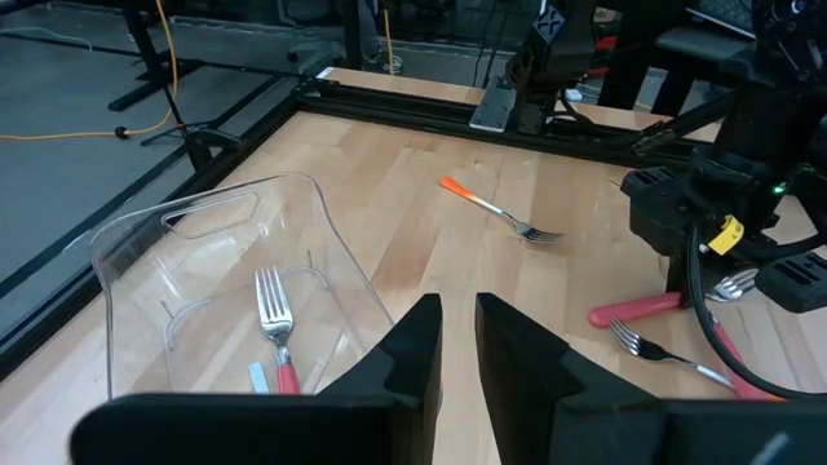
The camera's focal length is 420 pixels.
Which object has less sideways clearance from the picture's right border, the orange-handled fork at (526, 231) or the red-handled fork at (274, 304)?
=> the orange-handled fork
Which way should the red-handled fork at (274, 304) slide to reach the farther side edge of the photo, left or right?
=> right
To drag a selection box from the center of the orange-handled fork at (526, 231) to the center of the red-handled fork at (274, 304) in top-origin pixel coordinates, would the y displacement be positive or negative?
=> positive
